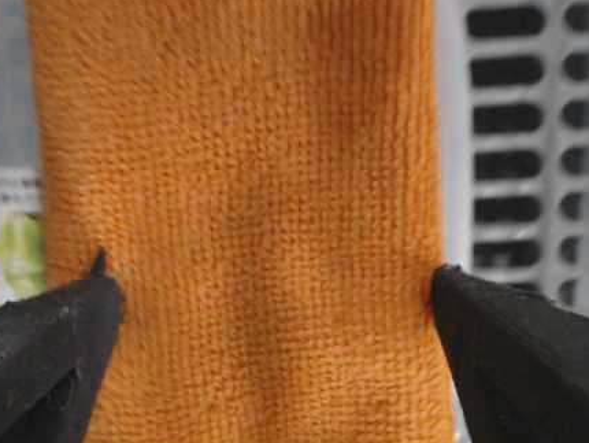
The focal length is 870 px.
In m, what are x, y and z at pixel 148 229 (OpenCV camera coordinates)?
(-0.027, 0.002, 0.162)

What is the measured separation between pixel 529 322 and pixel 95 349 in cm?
7.2

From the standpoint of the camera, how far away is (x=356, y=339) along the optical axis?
16.4cm

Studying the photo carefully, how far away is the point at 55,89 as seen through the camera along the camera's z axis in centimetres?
16.1

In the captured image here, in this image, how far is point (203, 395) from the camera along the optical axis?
0.551 feet

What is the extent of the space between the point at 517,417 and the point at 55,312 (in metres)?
0.073

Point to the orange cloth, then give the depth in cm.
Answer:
[243, 232], 16.3 cm

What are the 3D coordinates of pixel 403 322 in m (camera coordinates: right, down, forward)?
(0.021, 0.019, 0.164)

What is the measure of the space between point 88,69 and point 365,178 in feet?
0.177

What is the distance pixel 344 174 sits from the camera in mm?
161

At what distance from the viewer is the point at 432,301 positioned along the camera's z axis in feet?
0.537

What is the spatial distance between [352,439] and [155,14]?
87 millimetres

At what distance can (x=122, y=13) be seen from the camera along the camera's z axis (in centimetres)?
15.7

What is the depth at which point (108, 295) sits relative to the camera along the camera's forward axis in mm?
155

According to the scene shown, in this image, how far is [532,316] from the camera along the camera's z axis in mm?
128
